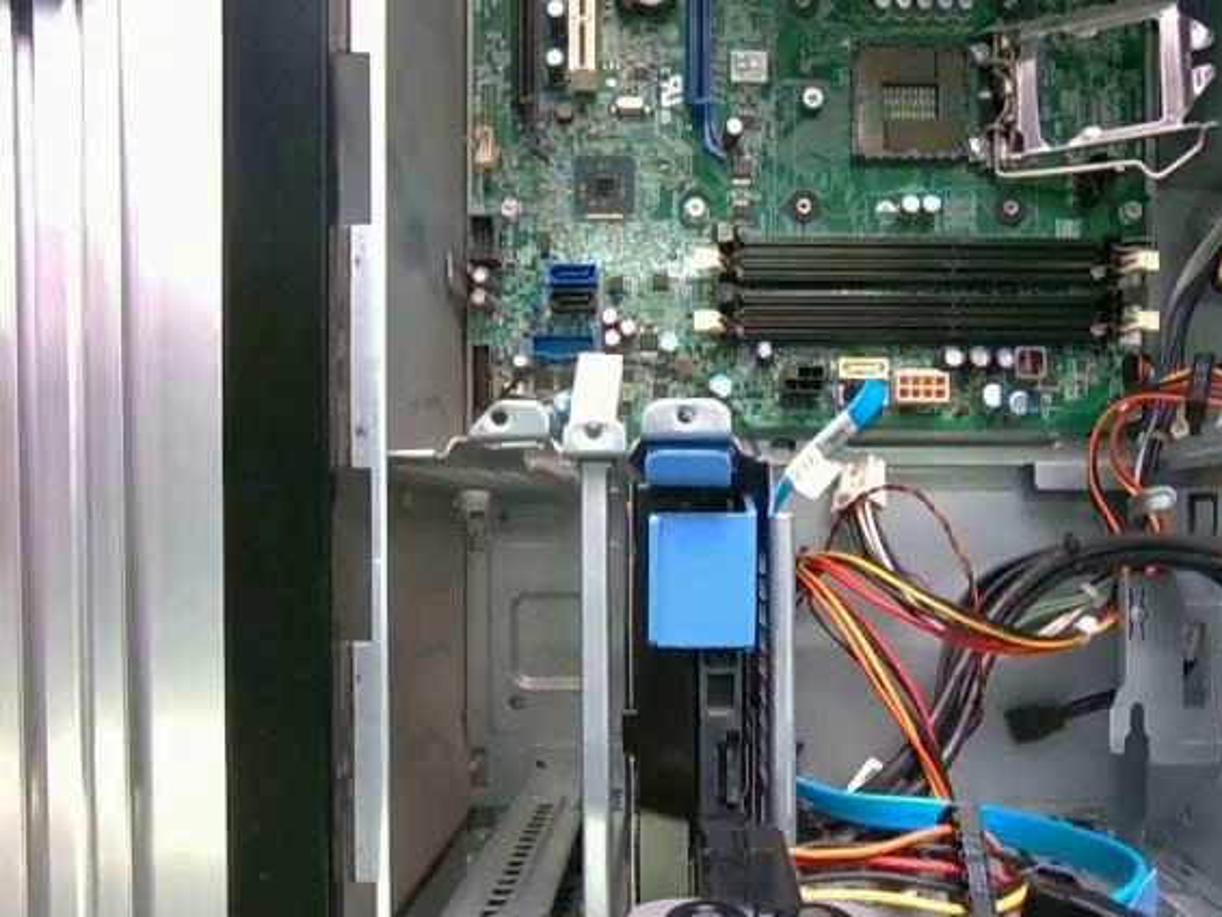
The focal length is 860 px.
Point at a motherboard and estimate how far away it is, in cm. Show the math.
Position in the image: (747, 195)
Endpoints: (470, 217), (1145, 217)
Size in the image = 1145 - 470 = 675 px
Real size: about 24.1 cm
Distance from the camera = focal length * real size / size in the image = 860 * 24.1 / 675 = 30.7 cm
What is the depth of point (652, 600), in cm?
16.6
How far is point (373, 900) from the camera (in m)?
0.16
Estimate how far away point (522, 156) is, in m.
0.30
